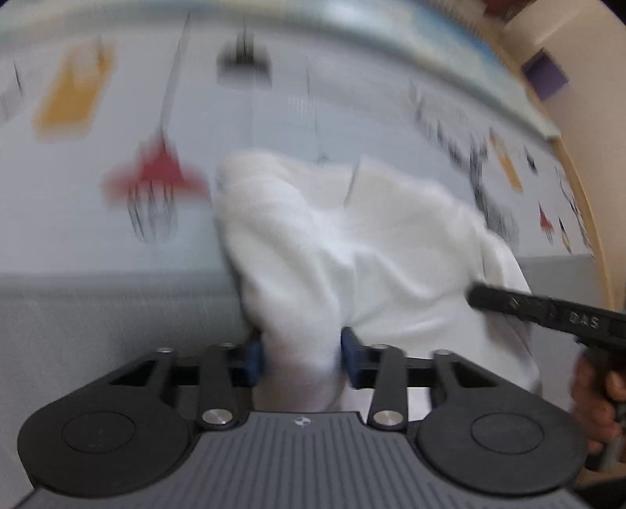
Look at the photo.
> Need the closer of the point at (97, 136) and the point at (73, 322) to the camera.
The point at (73, 322)
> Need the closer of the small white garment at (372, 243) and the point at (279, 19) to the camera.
The small white garment at (372, 243)
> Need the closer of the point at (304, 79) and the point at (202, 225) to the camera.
The point at (202, 225)
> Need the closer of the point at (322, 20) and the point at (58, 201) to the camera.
The point at (58, 201)
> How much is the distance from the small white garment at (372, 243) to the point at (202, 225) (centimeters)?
10.9 centimeters
